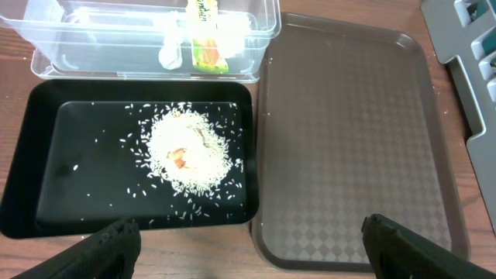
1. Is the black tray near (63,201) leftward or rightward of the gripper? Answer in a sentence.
With the gripper as reference, the black tray near (63,201) sits to the left.
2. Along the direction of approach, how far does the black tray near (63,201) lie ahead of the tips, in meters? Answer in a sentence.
The forward distance from the fingertips along the gripper's pointing direction to the black tray near (63,201) is 0.163 metres.
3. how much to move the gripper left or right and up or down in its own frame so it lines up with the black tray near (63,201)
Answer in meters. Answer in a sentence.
The sideways and vertical offset from the gripper's axis to the black tray near (63,201) is 0.223 metres left and 0.124 metres down.
